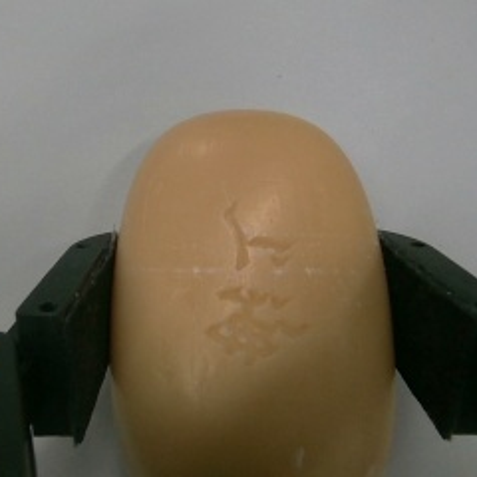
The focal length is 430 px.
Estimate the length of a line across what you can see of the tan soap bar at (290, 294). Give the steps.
Physical size ≈ 4.9 cm
Edge pixels: (114, 294), (386, 294)
Size in the image = 386 - 114 = 272 px
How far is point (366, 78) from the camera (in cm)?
12.8
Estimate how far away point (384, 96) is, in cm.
12.6
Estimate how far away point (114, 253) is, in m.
0.086
